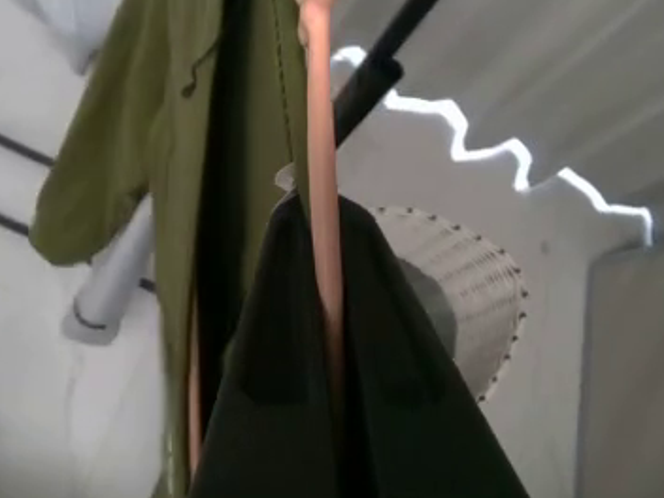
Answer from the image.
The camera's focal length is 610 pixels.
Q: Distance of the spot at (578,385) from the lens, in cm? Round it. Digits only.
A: 149
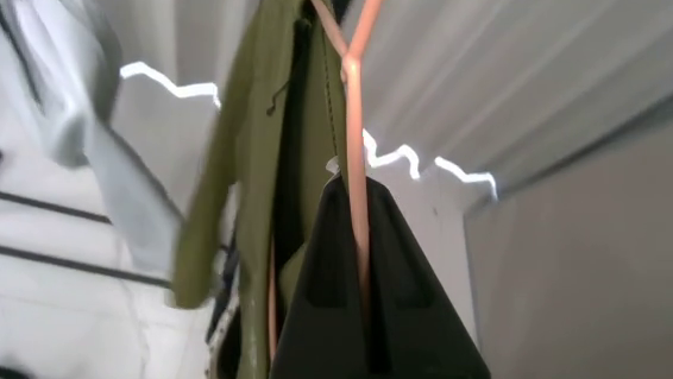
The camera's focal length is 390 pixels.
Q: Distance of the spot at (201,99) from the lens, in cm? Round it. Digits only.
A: 138
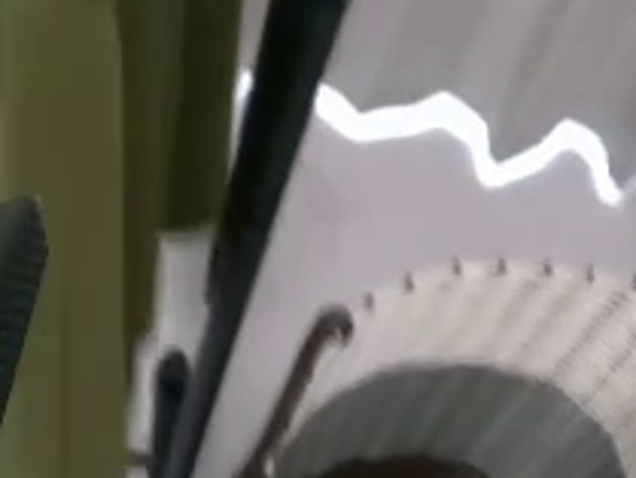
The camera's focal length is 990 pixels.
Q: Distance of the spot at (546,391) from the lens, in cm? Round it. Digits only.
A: 89
